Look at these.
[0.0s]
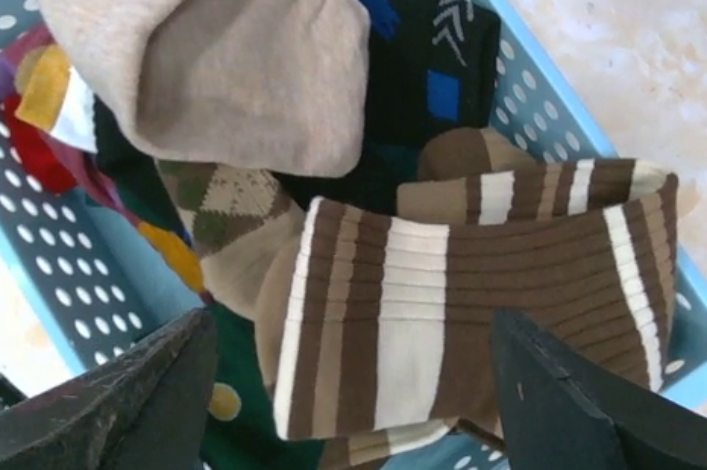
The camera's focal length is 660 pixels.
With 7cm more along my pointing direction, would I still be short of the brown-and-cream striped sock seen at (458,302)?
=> no
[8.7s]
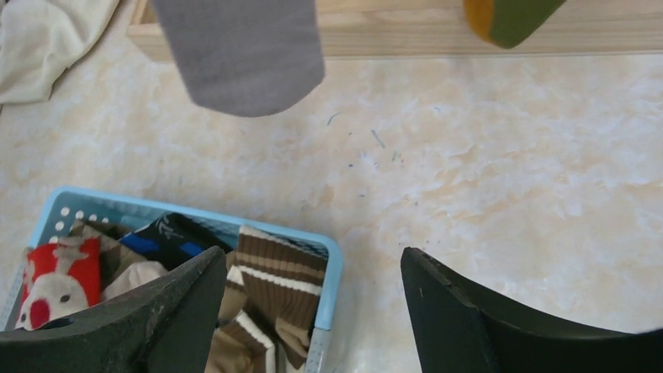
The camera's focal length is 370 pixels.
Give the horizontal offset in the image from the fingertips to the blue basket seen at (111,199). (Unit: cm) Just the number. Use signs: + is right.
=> -18.9
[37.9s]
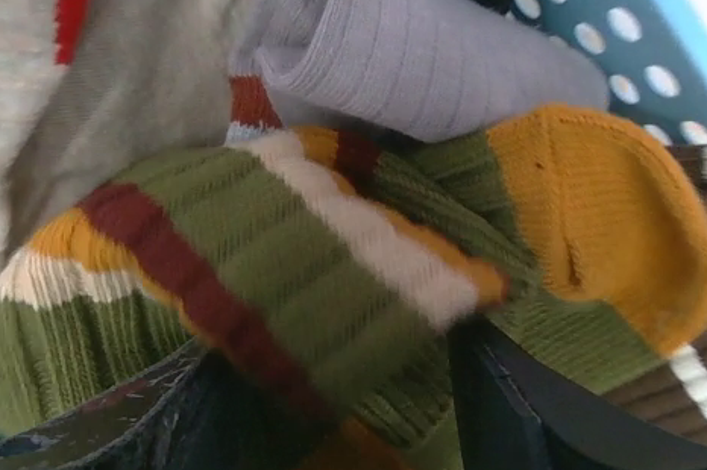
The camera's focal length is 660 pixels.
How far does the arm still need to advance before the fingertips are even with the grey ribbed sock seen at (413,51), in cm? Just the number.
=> 1.7
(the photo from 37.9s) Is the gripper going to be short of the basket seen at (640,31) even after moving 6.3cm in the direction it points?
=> no
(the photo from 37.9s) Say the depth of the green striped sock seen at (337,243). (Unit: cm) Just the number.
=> 11.0
